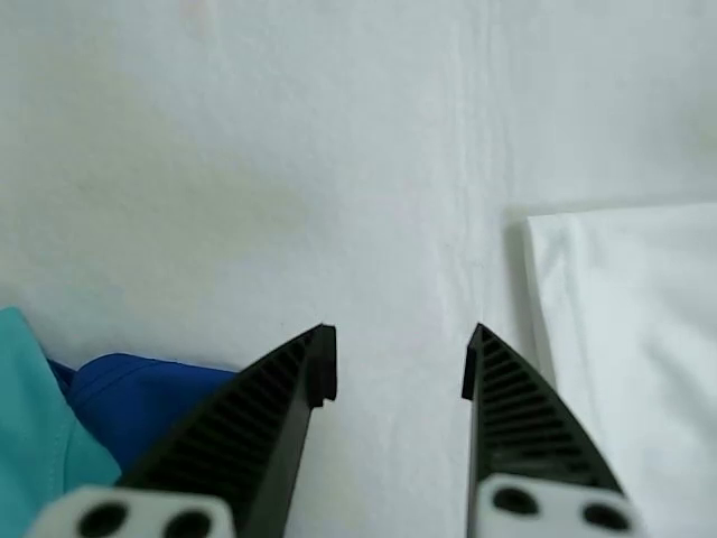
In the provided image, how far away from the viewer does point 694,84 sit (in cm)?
17.4

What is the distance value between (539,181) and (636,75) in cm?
4.7

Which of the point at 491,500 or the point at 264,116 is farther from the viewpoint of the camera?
the point at 264,116

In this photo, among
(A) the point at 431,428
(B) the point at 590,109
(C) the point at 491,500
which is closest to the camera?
(C) the point at 491,500

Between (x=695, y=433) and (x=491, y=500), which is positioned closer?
(x=491, y=500)

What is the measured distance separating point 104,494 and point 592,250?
17.3 centimetres

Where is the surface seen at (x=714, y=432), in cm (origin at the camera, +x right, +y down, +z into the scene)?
(13.5, 6.2, 19.1)

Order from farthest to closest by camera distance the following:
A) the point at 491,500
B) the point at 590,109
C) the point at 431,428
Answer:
the point at 431,428
the point at 590,109
the point at 491,500

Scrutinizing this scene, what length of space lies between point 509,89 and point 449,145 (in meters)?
0.03

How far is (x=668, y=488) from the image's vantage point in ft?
0.65

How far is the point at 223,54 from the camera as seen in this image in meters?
0.20

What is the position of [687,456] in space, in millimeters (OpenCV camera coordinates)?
(126, 72, 194)

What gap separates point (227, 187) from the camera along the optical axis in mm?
207

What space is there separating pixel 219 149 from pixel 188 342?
8.4cm

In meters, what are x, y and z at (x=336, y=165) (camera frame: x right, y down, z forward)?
(-0.008, -0.041, 0.198)

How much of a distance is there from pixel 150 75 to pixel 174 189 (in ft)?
0.15

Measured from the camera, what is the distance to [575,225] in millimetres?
188

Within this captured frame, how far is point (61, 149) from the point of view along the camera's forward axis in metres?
0.22

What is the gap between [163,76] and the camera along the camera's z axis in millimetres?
204

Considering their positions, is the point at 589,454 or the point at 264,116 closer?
the point at 589,454

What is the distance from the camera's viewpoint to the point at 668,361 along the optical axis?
0.19 m

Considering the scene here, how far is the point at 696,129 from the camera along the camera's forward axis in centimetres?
17.6

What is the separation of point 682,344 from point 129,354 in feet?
0.74
